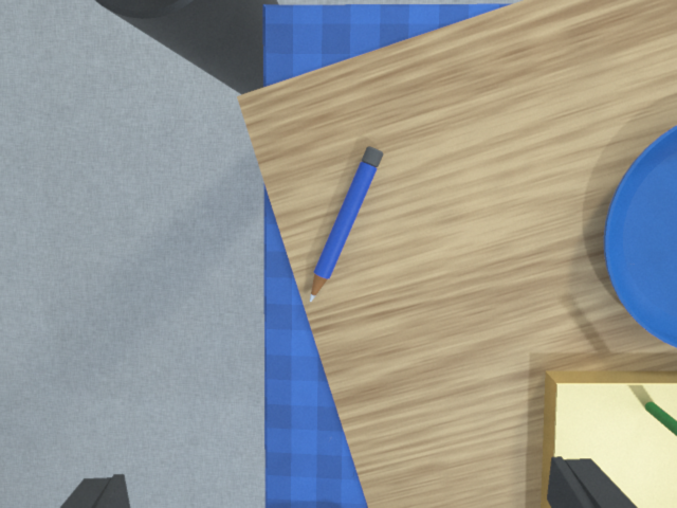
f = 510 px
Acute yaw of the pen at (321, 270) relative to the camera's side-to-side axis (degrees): 67
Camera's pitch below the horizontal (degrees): 81
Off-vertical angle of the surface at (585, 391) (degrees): 90
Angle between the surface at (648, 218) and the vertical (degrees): 90
